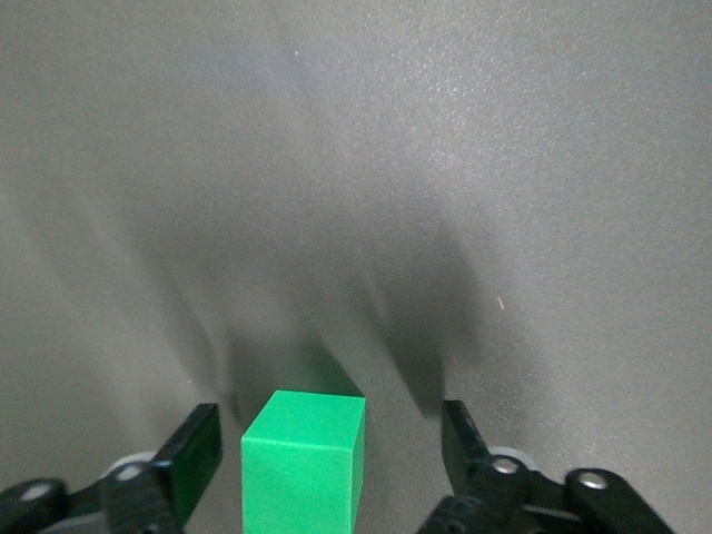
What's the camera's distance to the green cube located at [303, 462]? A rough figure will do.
Approximately 5 in
